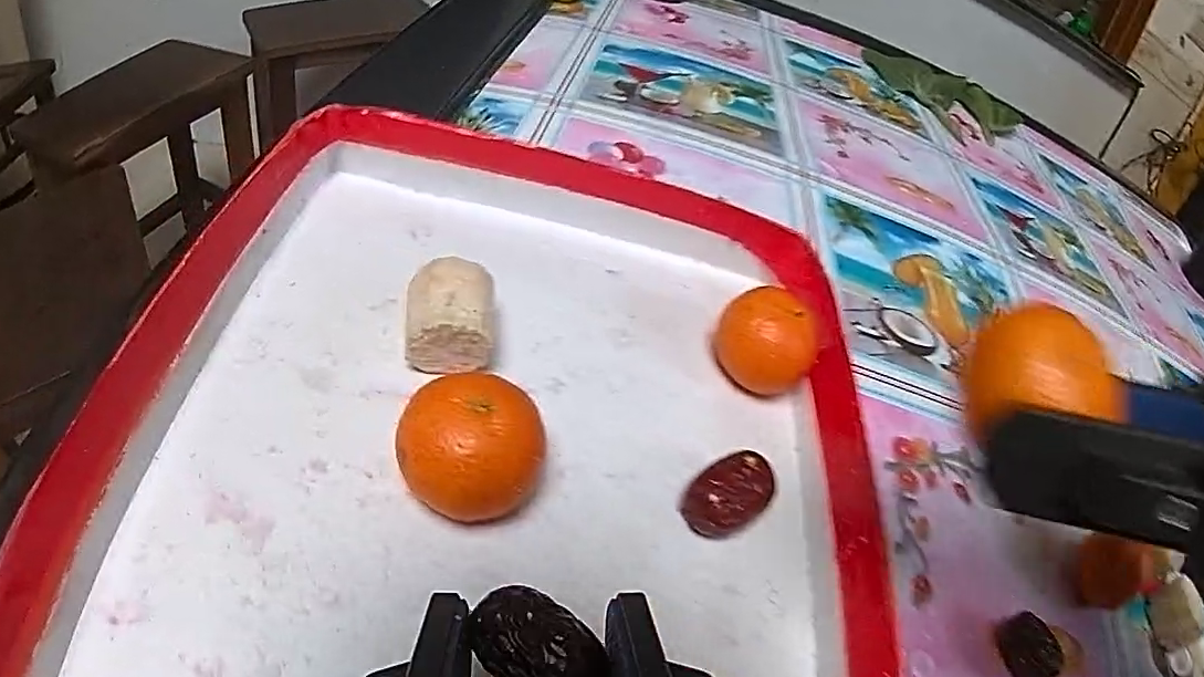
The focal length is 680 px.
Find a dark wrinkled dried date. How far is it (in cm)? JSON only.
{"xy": [732, 488], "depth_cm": 18.2}
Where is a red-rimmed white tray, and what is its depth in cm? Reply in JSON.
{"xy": [222, 549], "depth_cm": 15.8}
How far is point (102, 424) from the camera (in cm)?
14.6
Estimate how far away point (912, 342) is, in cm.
27.5
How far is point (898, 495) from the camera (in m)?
0.219
